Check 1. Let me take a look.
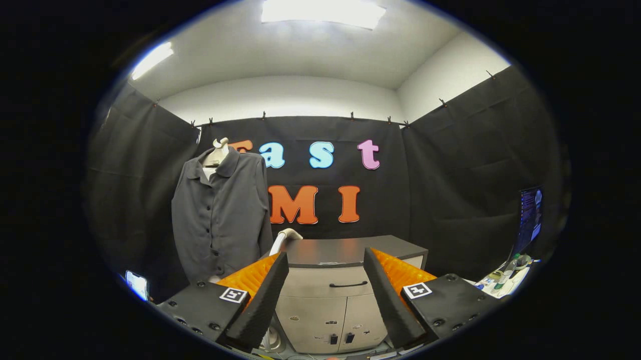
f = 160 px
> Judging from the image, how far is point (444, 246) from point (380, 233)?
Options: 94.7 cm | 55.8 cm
55.8 cm
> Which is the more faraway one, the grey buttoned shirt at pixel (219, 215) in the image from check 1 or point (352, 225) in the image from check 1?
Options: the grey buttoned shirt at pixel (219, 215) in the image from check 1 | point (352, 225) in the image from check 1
point (352, 225) in the image from check 1
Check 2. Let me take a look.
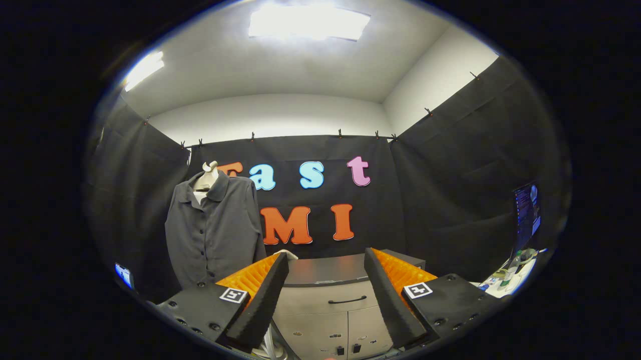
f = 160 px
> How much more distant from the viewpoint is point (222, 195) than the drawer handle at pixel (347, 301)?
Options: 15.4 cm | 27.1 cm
15.4 cm
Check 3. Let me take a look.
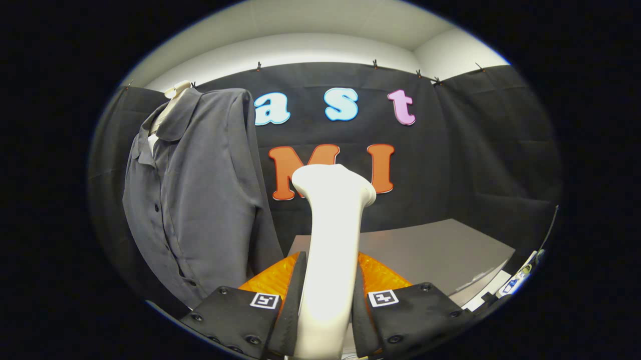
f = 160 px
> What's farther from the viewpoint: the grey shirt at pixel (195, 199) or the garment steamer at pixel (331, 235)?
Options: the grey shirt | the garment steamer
the grey shirt
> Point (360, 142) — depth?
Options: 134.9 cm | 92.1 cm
92.1 cm
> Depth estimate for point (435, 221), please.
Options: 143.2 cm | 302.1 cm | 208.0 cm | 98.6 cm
98.6 cm
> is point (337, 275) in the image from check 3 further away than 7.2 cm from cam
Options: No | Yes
Yes
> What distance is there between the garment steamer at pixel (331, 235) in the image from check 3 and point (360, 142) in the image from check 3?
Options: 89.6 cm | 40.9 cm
89.6 cm
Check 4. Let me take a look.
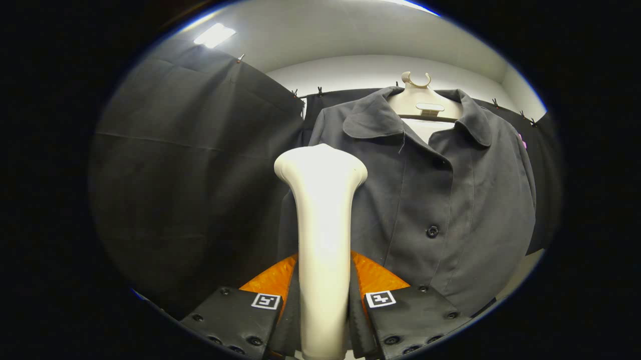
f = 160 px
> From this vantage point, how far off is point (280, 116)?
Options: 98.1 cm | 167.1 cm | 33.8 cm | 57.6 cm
98.1 cm
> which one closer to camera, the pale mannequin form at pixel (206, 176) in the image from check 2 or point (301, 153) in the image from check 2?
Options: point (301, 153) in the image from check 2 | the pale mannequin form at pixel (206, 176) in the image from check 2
the pale mannequin form at pixel (206, 176) in the image from check 2
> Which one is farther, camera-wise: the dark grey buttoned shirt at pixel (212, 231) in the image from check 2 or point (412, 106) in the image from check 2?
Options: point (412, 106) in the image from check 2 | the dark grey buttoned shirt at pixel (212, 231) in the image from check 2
point (412, 106) in the image from check 2
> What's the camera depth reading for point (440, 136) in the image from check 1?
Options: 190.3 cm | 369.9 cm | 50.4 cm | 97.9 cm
97.9 cm
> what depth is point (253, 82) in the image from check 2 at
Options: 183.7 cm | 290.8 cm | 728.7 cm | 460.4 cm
183.7 cm
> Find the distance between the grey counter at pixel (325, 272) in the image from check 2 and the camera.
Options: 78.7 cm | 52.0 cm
52.0 cm
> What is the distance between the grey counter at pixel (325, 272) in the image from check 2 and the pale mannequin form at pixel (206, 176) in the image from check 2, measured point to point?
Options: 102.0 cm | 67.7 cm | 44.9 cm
67.7 cm
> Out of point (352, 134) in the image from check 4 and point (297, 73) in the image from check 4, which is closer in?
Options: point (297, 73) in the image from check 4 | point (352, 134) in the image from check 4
point (352, 134) in the image from check 4
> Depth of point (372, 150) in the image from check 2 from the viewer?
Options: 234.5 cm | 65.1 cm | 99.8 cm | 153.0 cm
153.0 cm
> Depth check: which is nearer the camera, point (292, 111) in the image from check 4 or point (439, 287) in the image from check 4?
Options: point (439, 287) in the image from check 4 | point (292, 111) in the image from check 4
point (439, 287) in the image from check 4
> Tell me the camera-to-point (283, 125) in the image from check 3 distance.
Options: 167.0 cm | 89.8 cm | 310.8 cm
89.8 cm
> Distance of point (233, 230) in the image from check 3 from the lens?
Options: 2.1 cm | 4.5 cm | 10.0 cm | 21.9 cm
21.9 cm
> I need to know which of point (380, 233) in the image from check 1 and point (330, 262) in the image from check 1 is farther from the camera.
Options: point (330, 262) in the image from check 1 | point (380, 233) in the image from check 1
point (380, 233) in the image from check 1
